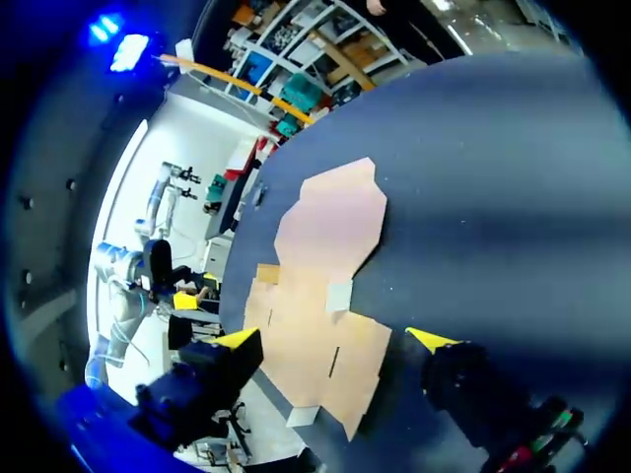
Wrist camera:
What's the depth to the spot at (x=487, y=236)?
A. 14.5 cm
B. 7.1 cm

A.

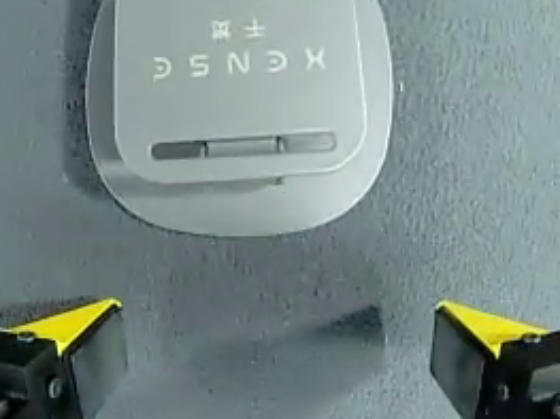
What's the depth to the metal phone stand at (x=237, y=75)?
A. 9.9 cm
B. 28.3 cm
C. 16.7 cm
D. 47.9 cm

A.

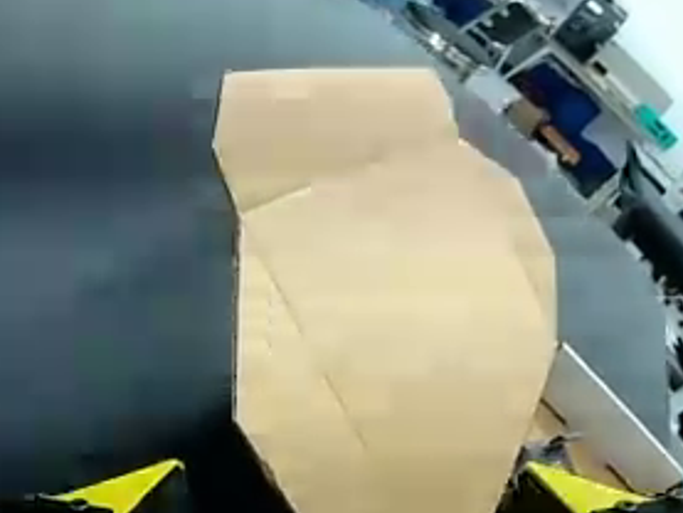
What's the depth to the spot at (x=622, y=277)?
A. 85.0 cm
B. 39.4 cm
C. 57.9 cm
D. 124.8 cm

C.

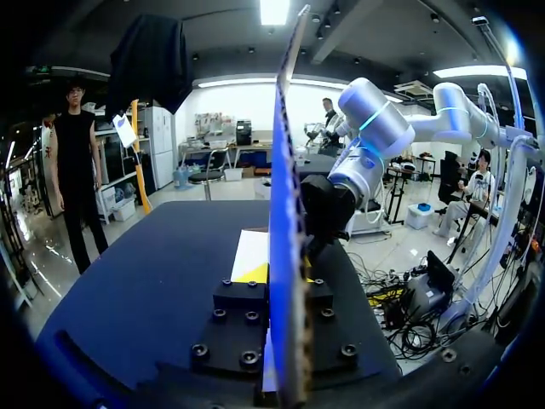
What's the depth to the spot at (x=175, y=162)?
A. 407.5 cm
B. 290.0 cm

A.

